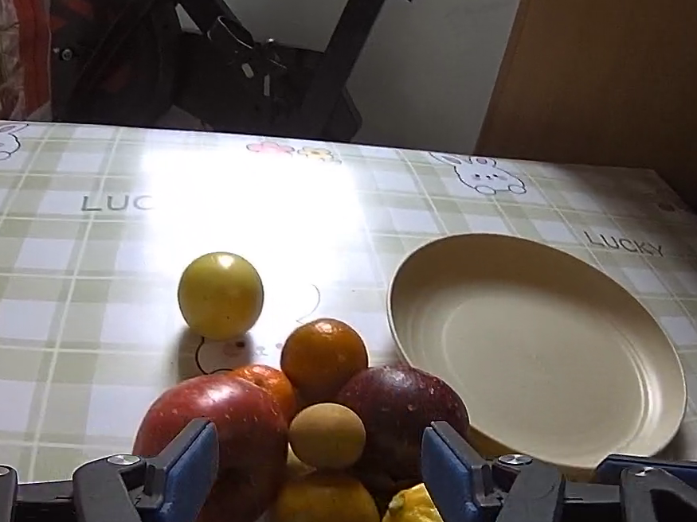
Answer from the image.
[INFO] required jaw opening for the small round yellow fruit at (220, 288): 4.4 cm
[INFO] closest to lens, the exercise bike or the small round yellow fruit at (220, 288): the small round yellow fruit
